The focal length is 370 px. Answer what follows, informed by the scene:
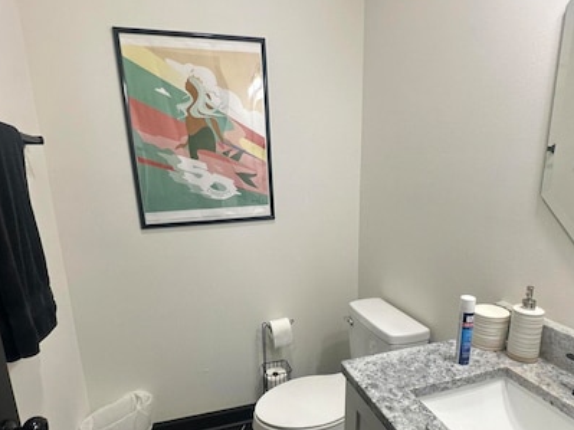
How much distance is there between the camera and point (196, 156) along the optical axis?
183 centimetres

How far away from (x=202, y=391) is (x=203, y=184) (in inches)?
45.0

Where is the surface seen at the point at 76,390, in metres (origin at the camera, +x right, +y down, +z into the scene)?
(-0.96, 0.82, 1.67)

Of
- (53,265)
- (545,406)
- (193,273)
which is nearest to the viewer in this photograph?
(545,406)

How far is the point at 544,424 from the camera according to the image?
0.81m

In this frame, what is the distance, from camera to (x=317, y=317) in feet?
6.91

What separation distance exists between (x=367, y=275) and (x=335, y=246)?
24 cm

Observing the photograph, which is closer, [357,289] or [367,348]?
[367,348]

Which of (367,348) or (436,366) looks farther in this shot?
(367,348)

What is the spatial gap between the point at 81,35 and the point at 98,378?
1.56 m

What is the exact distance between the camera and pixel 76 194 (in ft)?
5.64

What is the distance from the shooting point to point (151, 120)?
1764mm

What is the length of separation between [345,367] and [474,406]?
1.19 feet

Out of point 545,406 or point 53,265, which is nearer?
point 545,406

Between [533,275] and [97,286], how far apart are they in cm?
181

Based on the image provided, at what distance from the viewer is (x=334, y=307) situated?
2138 millimetres

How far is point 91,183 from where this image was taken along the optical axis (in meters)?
1.73

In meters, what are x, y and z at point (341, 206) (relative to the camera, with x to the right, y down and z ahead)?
(0.32, -0.03, 2.07)

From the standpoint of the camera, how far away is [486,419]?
2.91 ft

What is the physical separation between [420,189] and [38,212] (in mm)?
1540

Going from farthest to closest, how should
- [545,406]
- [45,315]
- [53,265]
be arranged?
[53,265] → [45,315] → [545,406]

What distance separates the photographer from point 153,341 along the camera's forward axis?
187 centimetres

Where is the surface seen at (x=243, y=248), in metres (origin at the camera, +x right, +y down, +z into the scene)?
(-0.22, 0.19, 1.94)
